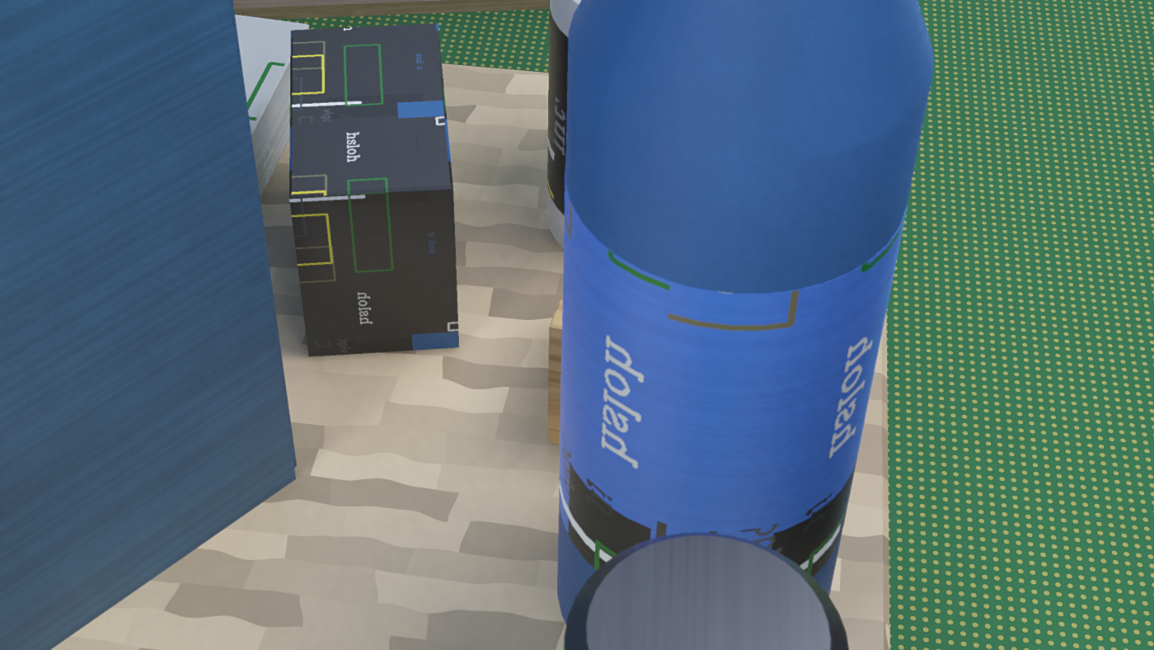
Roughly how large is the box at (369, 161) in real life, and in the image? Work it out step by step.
Real size ≈ 10.4 cm
Opposite edges: (361, 27), (381, 351)
Size in pixels = √((381 - 361)² + (351 - 27)²) = 325 px
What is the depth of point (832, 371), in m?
0.396
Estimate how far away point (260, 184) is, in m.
0.613
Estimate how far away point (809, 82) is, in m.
0.340
